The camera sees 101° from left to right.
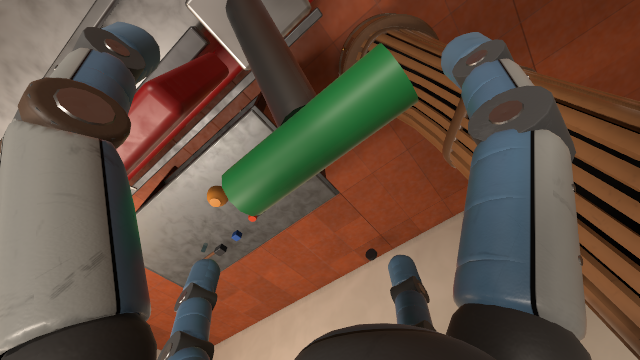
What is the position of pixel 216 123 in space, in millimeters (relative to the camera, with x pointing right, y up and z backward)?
(-775, 423, -1984)

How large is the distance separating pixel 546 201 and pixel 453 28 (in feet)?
6.880

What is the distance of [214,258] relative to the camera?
158.7 centimetres

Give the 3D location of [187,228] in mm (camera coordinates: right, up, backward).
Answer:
(-724, -265, -1448)

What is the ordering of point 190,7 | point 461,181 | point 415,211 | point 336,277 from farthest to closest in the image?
point 336,277, point 415,211, point 461,181, point 190,7

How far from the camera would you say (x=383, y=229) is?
266.4cm

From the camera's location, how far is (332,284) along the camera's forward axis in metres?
3.052

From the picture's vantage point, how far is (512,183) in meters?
0.062

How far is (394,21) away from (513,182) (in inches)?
65.38

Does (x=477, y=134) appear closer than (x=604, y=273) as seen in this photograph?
Yes

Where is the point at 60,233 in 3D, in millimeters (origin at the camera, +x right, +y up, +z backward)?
(-48, -10, -49)

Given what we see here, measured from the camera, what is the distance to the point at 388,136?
2111mm

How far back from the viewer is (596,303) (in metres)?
0.491

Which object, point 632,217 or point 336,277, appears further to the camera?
point 336,277

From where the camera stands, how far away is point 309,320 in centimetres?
292.3

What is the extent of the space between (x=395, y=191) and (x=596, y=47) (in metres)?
1.690

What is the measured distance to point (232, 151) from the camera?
1.211 meters

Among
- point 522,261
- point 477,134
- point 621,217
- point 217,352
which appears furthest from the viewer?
point 217,352

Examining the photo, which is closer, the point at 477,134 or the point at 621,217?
the point at 477,134

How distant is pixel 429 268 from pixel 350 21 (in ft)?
6.941

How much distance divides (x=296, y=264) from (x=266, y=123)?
2.088 metres

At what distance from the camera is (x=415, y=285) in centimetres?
18.3

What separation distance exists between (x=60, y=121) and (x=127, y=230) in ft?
0.102
